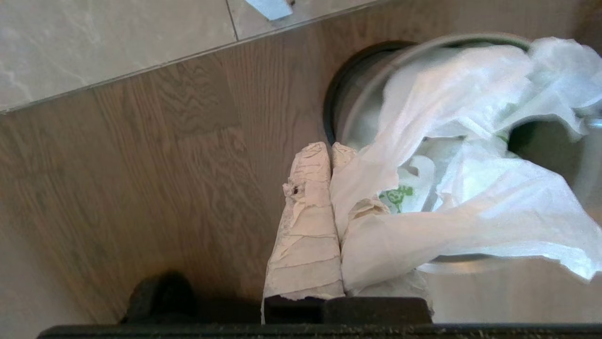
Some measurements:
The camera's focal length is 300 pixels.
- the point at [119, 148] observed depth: 0.608 m
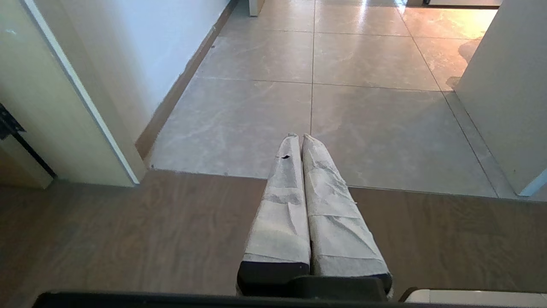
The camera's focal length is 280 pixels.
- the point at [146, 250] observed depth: 0.789 m
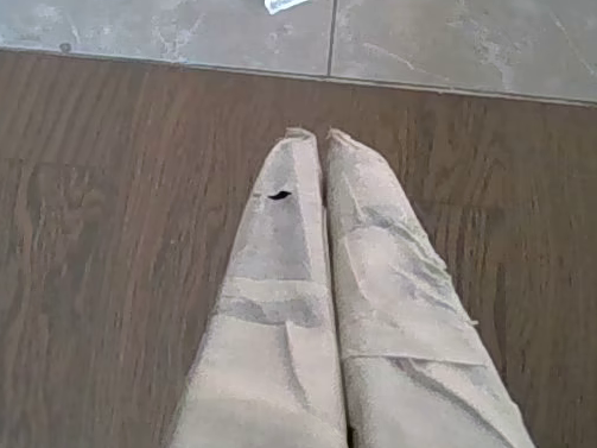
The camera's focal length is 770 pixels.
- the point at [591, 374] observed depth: 0.736 m
